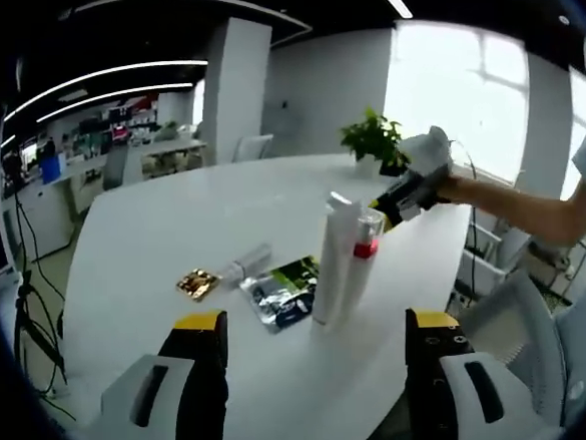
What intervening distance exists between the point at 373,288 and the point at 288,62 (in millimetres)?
3473

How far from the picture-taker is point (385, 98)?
198.6 centimetres

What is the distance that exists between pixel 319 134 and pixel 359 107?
0.70 m

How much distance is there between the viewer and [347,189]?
0.84 m

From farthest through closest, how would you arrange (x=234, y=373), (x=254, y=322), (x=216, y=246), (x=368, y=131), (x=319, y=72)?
1. (x=319, y=72)
2. (x=368, y=131)
3. (x=216, y=246)
4. (x=254, y=322)
5. (x=234, y=373)

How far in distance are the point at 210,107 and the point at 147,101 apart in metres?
3.84

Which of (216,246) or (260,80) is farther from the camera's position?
(260,80)

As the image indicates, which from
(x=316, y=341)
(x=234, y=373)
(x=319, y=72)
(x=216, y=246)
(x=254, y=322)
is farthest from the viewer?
(x=319, y=72)

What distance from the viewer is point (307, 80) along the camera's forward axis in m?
2.57

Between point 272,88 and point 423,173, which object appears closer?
point 423,173

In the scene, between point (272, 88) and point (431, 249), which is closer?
point (431, 249)

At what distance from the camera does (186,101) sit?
479.4 cm

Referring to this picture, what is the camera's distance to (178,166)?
11.633 feet

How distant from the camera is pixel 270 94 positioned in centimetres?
308.3

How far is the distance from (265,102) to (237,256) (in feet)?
11.46

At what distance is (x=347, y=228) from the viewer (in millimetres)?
199

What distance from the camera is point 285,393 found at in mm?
183

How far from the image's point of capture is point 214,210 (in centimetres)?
59.5

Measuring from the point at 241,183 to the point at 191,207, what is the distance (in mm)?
274

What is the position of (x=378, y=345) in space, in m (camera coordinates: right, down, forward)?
(0.116, 0.176, 0.242)

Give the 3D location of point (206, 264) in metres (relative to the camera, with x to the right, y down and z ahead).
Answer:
(-0.169, 0.085, 0.384)

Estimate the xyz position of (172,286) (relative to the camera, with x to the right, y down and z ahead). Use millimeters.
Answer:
(-216, 116, 321)

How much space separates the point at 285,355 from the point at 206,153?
3.00 m
